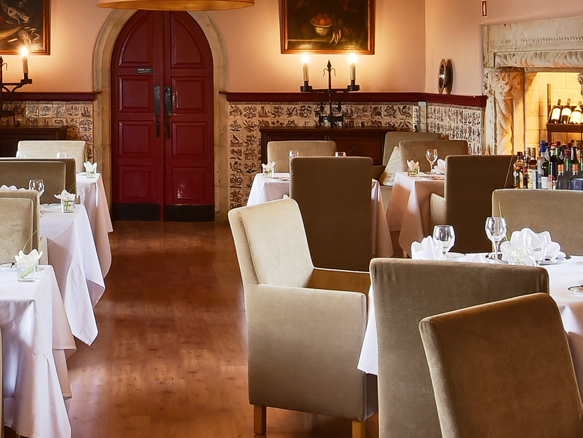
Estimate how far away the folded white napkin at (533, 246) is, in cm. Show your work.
Endpoints: (509, 249), (565, 254)
Physical size ≈ 23.2 cm
Size in the image = √((565 - 509)² + (254 - 249)²) = 56 px
Focal length ≈ 1130 px
Distance from the camera = focal length · physical size / size in the image = 1130 · 23.2 / 56 = 468.1 cm
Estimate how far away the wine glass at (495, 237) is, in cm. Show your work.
Endpoints: (496, 216), (496, 260)
Physical size ≈ 18.4 cm
Size in the image = 260 - 216 = 44 px
Distance from the camera = focal length · physical size / size in the image = 1130 · 18.4 / 44 = 472.5 cm
